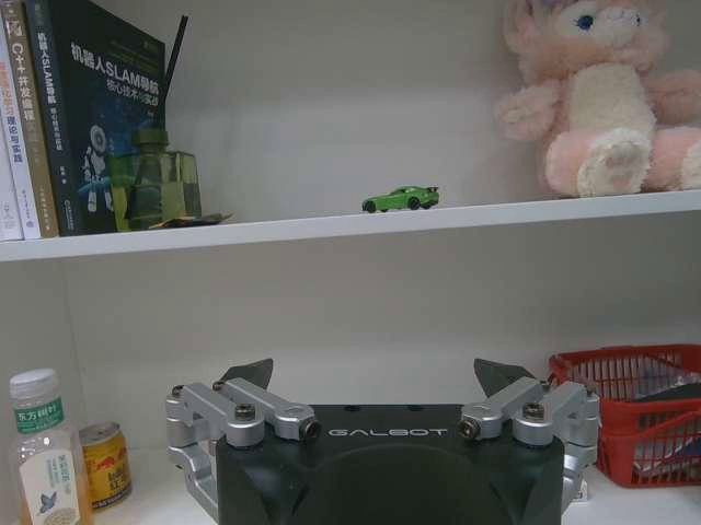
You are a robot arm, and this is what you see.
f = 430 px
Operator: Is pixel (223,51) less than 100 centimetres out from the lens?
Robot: yes
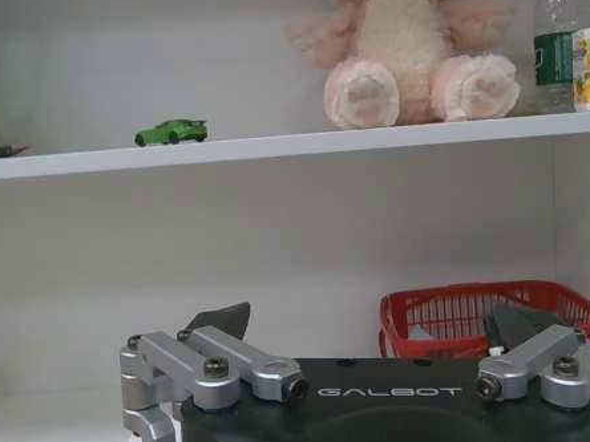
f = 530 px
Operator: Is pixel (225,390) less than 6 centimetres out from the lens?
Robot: no
